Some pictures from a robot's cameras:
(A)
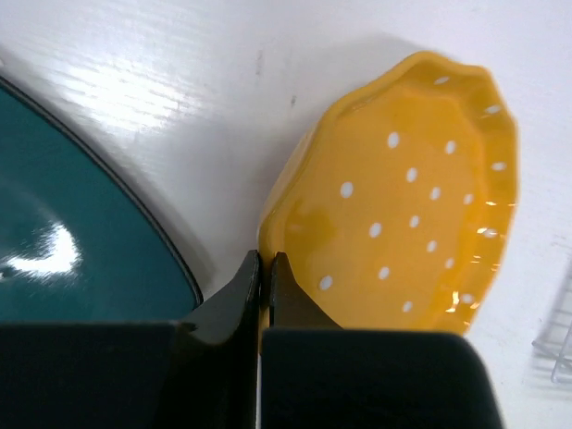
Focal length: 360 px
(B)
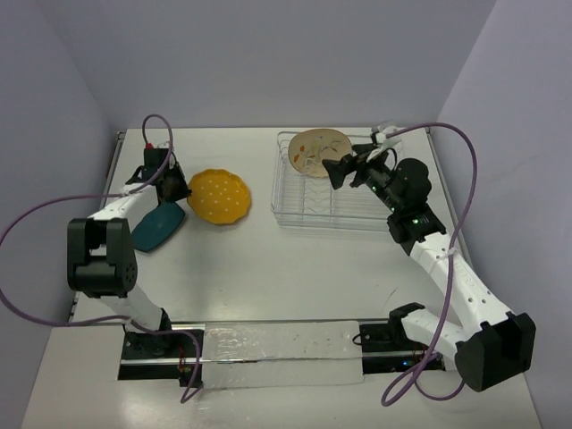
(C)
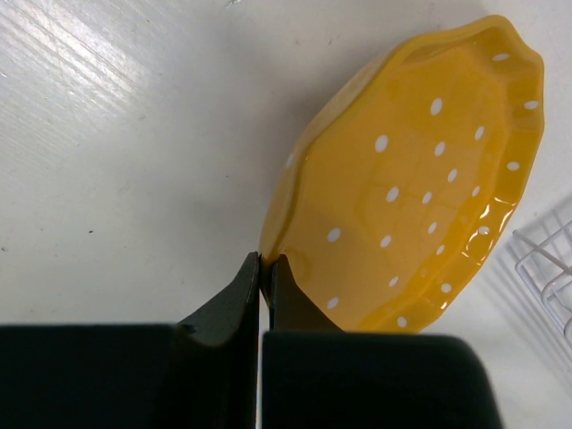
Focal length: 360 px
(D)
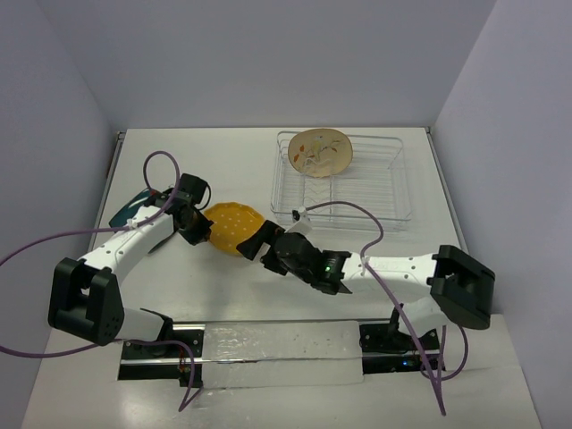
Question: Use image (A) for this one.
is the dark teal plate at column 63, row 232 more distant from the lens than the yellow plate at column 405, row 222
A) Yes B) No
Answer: B)

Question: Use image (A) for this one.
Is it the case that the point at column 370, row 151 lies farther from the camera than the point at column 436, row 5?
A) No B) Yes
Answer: A)

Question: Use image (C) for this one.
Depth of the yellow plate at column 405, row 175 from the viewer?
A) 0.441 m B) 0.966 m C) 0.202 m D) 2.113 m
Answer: C)

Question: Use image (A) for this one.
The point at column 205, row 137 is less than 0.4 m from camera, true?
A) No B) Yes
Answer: B)

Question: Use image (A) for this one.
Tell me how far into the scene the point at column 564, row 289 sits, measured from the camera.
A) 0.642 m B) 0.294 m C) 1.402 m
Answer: B)

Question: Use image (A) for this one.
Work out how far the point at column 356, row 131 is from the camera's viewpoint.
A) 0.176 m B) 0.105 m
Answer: A)

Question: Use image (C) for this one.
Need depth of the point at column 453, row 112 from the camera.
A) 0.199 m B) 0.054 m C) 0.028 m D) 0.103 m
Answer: A)

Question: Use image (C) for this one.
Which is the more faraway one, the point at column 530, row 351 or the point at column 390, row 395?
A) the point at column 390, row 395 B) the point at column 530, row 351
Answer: B)

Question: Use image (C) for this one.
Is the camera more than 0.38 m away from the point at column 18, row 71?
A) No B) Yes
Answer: A)

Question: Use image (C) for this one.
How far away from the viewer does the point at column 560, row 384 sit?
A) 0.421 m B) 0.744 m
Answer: A)

